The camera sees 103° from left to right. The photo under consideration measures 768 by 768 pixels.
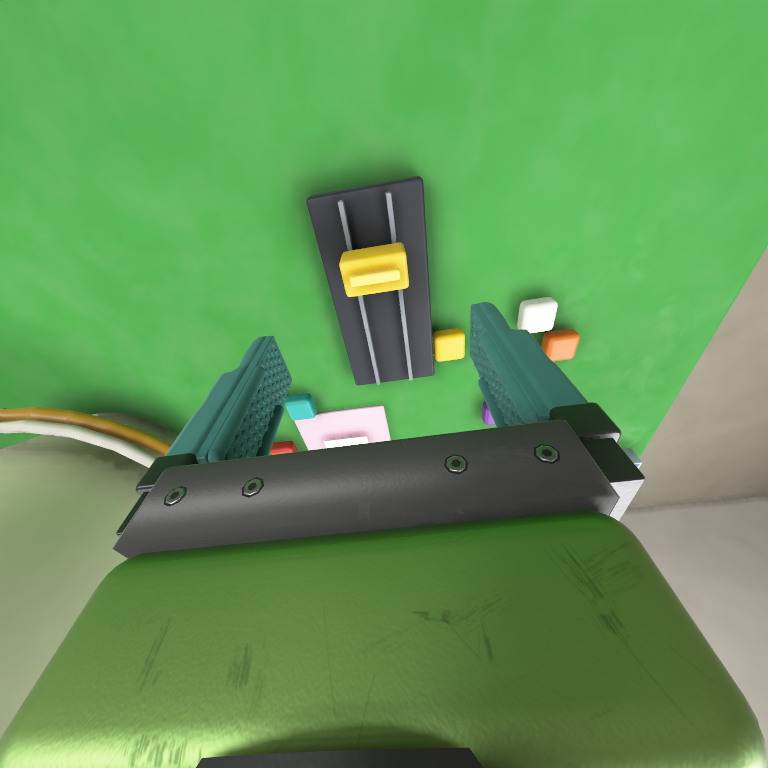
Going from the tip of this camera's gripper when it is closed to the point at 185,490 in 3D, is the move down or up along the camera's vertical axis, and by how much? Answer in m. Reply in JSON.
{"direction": "down", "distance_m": 0.043}

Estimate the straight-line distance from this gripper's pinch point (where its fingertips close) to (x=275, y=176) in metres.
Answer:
0.181

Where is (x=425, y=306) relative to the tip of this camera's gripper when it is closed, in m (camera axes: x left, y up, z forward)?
(-0.044, 0.053, 0.131)

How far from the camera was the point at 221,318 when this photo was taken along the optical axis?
306mm

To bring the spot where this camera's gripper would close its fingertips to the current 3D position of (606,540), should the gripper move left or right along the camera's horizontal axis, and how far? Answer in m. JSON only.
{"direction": "right", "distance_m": 0.038}

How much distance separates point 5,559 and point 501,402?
1.089 ft

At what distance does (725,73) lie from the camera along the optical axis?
0.665 feet

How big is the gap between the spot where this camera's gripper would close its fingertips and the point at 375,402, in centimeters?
23.4

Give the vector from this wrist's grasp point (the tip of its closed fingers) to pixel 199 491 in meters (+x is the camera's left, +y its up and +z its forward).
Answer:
(0.036, -0.043, -0.086)

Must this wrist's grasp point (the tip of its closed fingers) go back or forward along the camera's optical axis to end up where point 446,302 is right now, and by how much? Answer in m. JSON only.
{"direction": "forward", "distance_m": 0.148}

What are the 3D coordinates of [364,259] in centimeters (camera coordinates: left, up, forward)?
(1.4, 9.1, 22.0)

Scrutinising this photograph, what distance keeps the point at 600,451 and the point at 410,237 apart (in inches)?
8.81

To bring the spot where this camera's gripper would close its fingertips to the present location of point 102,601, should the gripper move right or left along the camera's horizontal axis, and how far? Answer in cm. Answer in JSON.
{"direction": "left", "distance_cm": 4.2}

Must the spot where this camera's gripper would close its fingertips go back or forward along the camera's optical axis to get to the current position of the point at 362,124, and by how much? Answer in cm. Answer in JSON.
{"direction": "forward", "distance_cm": 6.3}

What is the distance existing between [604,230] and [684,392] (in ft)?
5.358

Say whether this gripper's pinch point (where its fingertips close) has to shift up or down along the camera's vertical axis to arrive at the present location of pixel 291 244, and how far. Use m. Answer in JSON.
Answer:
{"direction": "up", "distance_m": 0.102}

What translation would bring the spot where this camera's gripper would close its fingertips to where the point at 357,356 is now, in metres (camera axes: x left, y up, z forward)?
(0.023, 0.009, 0.165)

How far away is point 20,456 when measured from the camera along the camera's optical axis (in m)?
0.277

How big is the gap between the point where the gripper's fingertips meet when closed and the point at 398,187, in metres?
0.146

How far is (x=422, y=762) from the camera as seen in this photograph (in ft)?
0.101
